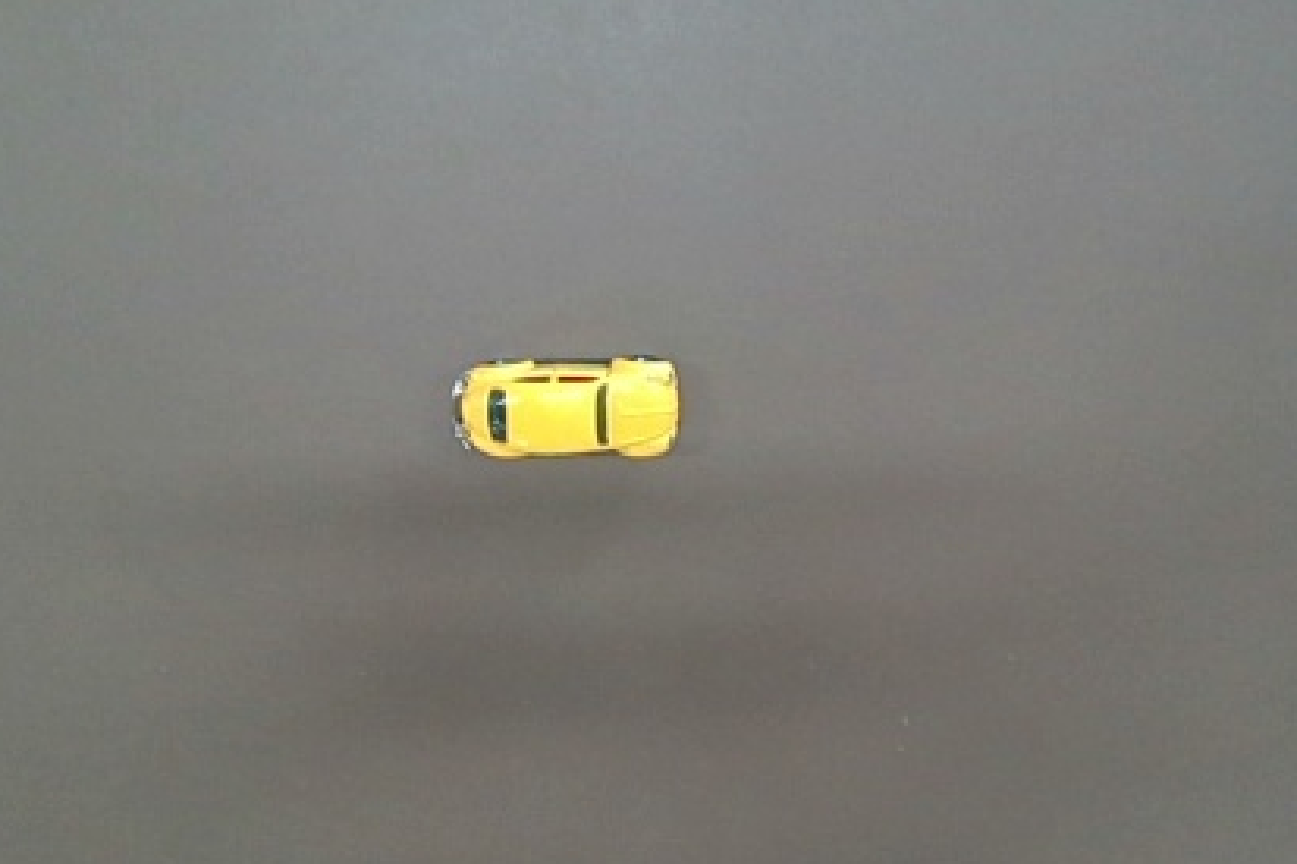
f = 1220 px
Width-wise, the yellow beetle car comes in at 4.6 centimetres.
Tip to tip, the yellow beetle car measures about 11.0 centimetres.
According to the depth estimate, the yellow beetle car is 57.8 centimetres from the camera.
